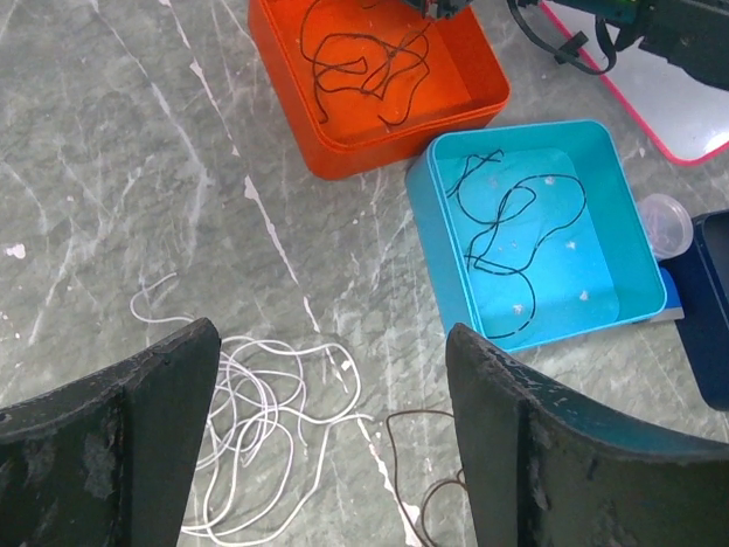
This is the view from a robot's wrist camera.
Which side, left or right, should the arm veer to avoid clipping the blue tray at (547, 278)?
left
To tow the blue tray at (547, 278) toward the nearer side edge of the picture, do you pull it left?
no
